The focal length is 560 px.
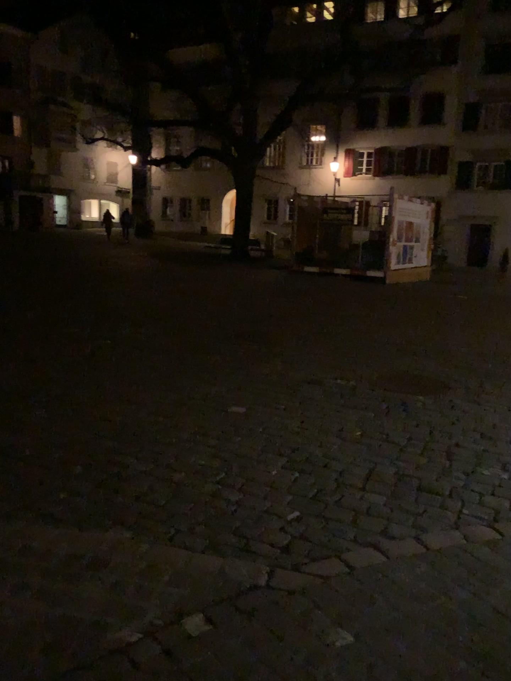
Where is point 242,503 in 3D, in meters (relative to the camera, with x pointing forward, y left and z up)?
(3.01, 0.07, -0.90)

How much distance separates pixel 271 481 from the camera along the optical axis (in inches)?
129

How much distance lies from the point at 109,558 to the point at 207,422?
174cm

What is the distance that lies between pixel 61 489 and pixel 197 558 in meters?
0.96

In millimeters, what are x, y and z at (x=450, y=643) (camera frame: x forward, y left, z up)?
(1972, -682, -1086)

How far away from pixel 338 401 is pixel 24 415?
2.44m

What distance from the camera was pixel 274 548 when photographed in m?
2.59

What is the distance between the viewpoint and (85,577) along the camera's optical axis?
7.50 ft

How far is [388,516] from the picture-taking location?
2893mm

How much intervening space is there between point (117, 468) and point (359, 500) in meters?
1.40

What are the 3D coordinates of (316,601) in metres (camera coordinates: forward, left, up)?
(2.20, -0.24, -1.04)

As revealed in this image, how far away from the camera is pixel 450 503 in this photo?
303cm

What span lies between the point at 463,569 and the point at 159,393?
9.45 feet

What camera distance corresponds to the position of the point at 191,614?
2.10 meters

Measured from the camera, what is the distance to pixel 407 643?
1.96 m

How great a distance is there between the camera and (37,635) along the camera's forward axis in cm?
195

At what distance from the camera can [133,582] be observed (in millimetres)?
2271
